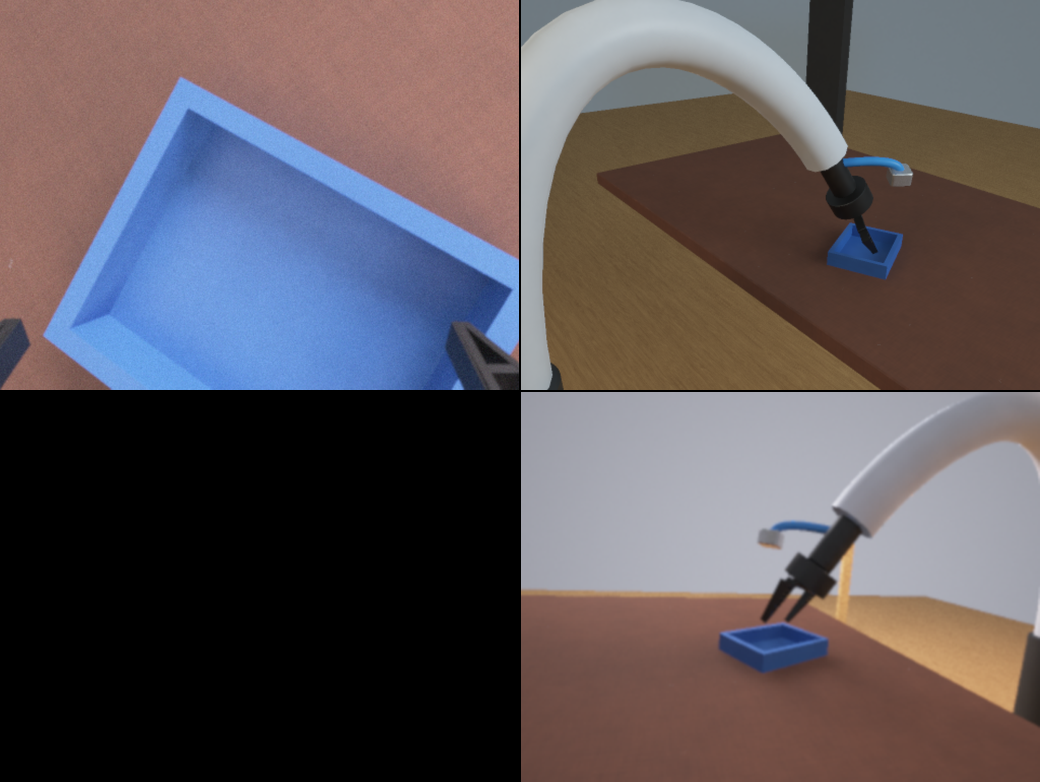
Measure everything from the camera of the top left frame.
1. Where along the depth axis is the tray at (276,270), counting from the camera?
14.9 centimeters
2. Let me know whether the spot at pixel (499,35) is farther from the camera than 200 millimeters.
Nope
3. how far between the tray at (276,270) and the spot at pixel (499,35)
11.0 centimeters
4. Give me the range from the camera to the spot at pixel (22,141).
18.4 centimeters
